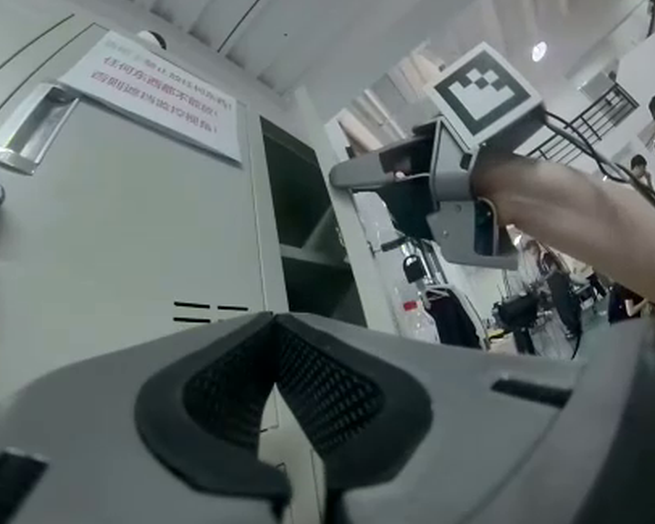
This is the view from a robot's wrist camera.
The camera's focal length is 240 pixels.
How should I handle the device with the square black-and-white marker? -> Hold its body, keeping the marker uncovered and cables slack.
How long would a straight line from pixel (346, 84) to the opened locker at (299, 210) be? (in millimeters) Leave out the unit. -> 975
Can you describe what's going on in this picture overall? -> A gripper with dark, textured fingers points toward a pale metal cabinet in a bright indoor room. A bare arm reaches in from the right with a second gripper-like device that carries a black-and-white square marker. Behind it are assorted equipment and a few people.
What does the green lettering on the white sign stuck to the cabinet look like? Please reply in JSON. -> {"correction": "The lettering is not green", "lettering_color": "red or pinkish", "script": "Chinese characters"}
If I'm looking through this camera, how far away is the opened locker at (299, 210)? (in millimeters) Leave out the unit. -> 647
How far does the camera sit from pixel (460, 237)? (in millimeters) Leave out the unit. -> 184
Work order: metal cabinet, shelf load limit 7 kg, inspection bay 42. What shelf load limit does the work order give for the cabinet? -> 7 kg
